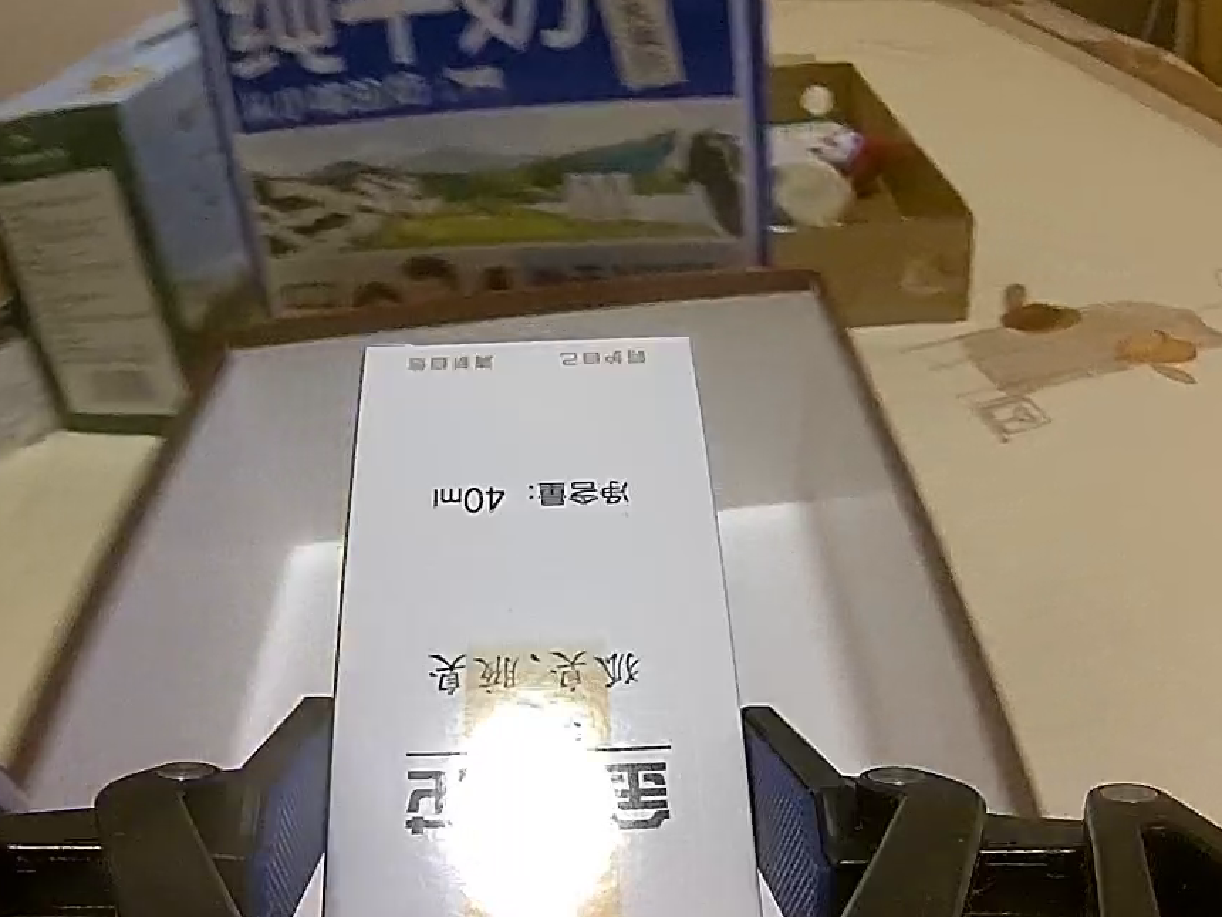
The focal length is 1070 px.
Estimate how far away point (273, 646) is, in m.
0.440
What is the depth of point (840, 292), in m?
0.578
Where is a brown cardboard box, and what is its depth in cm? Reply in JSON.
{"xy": [893, 260], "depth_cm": 56.4}
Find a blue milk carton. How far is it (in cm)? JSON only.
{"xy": [489, 76], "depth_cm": 38.8}
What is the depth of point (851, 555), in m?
0.380
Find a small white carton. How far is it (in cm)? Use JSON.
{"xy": [537, 788], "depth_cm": 12.5}
